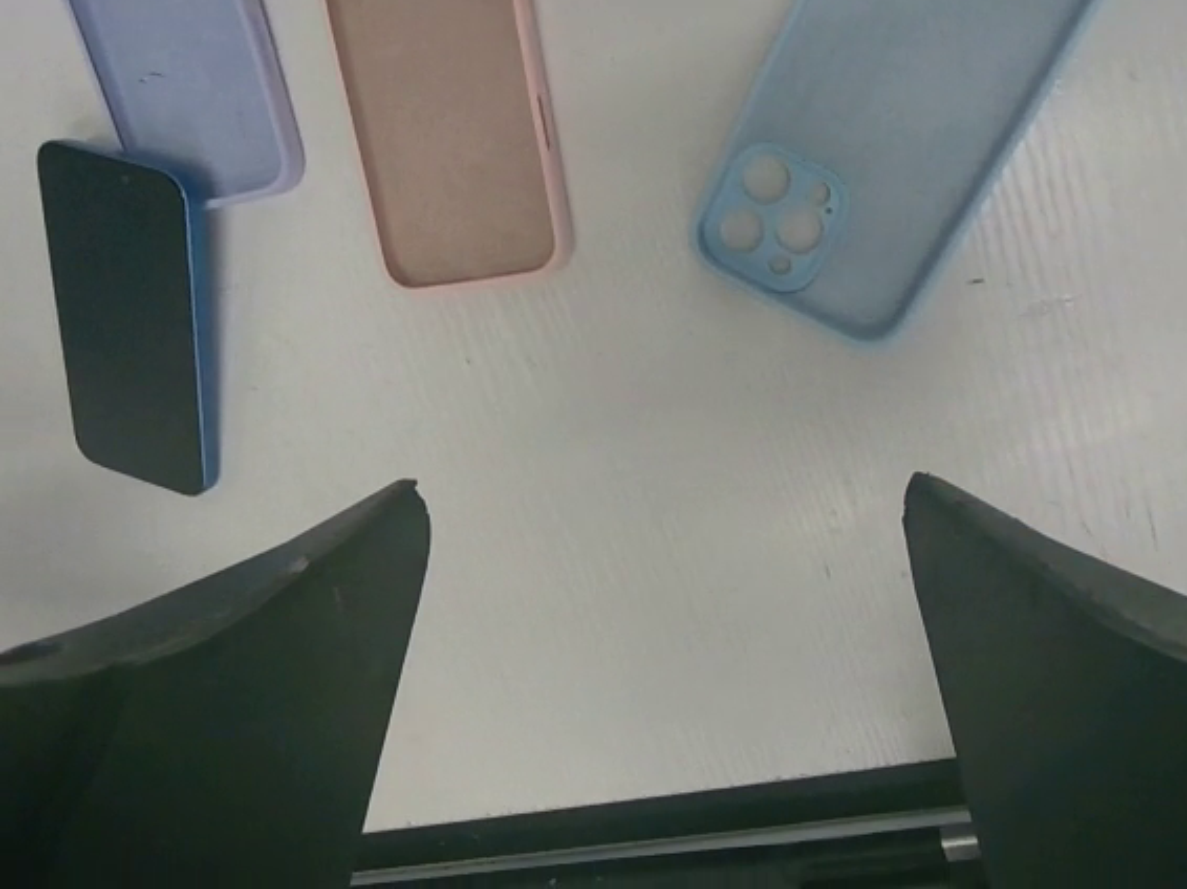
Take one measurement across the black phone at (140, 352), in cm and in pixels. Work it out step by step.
Actual size ≈ 14.3 cm
Endpoints: (116, 156), (157, 482)
Size in pixels = √((157 - 116)² + (482 - 156)²) = 329 px
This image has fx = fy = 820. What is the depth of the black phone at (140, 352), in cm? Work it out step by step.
Depth = focal length · actual size / size in pixels = 820 · 14.3 / 329 = 35.6 cm
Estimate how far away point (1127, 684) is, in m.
0.08
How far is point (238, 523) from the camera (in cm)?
37.0
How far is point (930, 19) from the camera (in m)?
0.26
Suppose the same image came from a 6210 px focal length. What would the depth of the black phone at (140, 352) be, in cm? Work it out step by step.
Depth = focal length · actual size / size in pixels = 6210 · 14.3 / 329 = 269.9 cm
